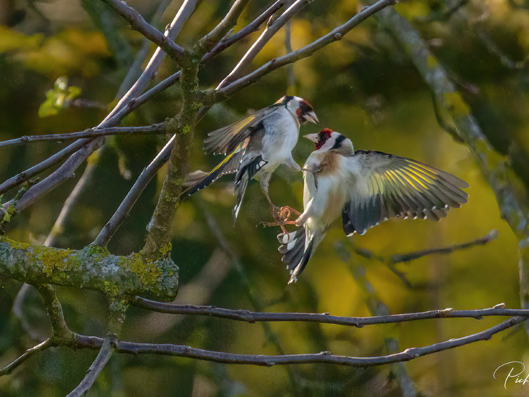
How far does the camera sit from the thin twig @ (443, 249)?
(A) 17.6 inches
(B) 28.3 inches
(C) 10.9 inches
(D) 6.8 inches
(B)
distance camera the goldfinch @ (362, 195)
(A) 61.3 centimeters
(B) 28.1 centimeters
(A)
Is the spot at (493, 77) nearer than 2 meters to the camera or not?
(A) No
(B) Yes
(B)
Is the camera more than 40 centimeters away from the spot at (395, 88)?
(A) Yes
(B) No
(A)
